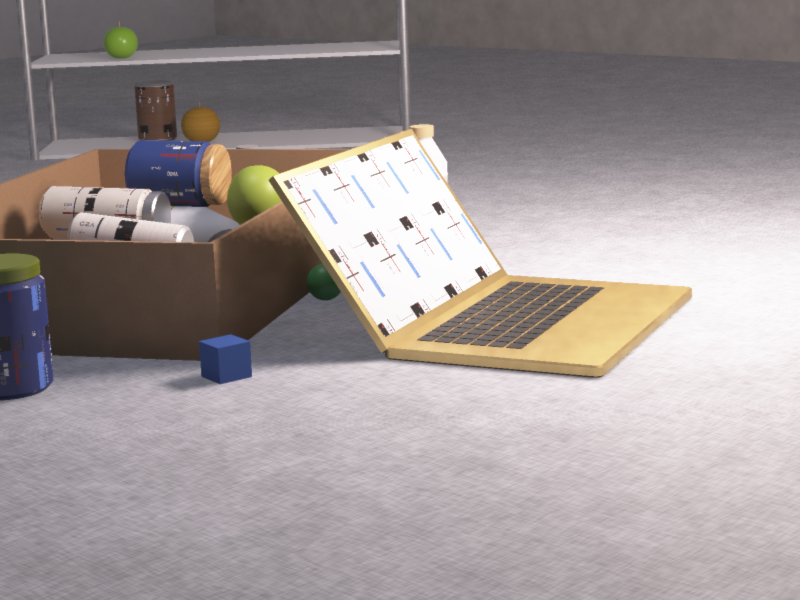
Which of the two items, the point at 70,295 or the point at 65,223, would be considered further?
the point at 65,223

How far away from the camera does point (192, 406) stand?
1.501 meters

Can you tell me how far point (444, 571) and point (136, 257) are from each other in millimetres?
642

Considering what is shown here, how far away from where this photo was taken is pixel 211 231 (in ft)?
6.616

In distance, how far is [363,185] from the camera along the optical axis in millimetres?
1764

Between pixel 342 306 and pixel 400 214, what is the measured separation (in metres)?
0.131

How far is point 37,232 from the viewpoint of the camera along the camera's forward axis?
82.96 inches

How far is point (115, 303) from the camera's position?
1.658 metres

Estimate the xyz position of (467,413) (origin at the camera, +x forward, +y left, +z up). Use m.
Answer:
(1.451, -0.059, -0.100)

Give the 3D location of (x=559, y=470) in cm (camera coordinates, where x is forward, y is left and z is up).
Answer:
(130.0, -12.5, -13.4)

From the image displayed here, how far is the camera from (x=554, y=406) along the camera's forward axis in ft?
4.795

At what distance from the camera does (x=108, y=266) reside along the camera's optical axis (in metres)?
1.651

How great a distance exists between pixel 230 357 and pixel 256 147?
722mm

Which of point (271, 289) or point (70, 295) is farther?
point (271, 289)

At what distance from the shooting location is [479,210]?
2375mm

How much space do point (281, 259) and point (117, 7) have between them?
12.292 feet

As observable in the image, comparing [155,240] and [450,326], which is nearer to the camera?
[450,326]

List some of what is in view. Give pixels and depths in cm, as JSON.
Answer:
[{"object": "jar", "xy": [100, 203], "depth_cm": 198.0}]
